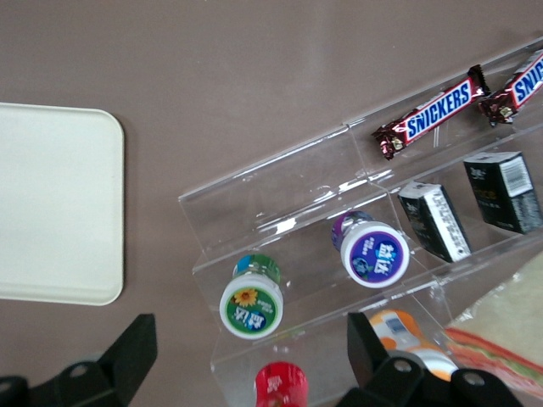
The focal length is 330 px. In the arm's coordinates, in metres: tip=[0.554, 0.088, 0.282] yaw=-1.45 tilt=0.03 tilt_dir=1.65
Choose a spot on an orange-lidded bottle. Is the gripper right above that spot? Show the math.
Orange-lidded bottle: at (406, 335)
Where the gripper would land: (275, 216)
Gap right in the image ≈ 0.110 m
Gap up in the image ≈ -0.068 m
Image right, in the arm's axes = (cos(yaw), sin(yaw)) = (cos(-1.45), sin(-1.45)) = (0.121, -0.993)
Image up, in the arm's axes = (-sin(yaw), cos(yaw)) = (0.993, 0.121)
Move = gap right × image right + gap up × image up = 0.110 × (0.121, -0.993) + (-0.068) × (0.993, 0.121) = (-0.054, -0.117) m
New position = tip + move = (0.554, 0.088) + (-0.054, -0.117) = (0.500, -0.029) m
Length of the move = √((-0.054)² + (-0.117)²) = 0.129 m
Lined up (within 0.02 m)? 0.129 ≥ 0.02, so no
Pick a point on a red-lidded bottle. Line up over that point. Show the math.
Red-lidded bottle: at (280, 382)
Where the gripper would land: (275, 216)
Gap right in the image ≈ 0.007 m
Gap up in the image ≈ -0.119 m
Image right, in the arm's axes = (cos(yaw), sin(yaw)) = (cos(-1.45), sin(-1.45)) = (0.121, -0.993)
Image up, in the arm's axes = (-sin(yaw), cos(yaw)) = (0.993, 0.121)
Move = gap right × image right + gap up × image up = 0.007 × (0.121, -0.993) + (-0.119) × (0.993, 0.121) = (-0.117, -0.021) m
New position = tip + move = (0.554, 0.088) + (-0.117, -0.021) = (0.437, 0.067) m
Length of the move = √((-0.117)² + (-0.021)²) = 0.119 m
Lined up before moving (within 0.02 m)? 0.119 ≥ 0.02, so no
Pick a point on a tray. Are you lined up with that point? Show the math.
Tray: at (59, 204)
Where the gripper would land: (275, 216)
Gap right in the image ≈ -0.295 m
Gap up in the image ≈ 0.023 m
Image right, in the arm's axes = (cos(yaw), sin(yaw)) = (cos(-1.45), sin(-1.45)) = (0.121, -0.993)
Image up, in the arm's axes = (-sin(yaw), cos(yaw)) = (0.993, 0.121)
Move = gap right × image right + gap up × image up = -0.295 × (0.121, -0.993) + 0.023 × (0.993, 0.121) = (-0.013, 0.296) m
New position = tip + move = (0.554, 0.088) + (-0.013, 0.296) = (0.541, 0.384) m
Length of the move = √((-0.013)² + 0.296²) = 0.296 m
Lined up (within 0.02 m)? 0.296 ≥ 0.02, so no
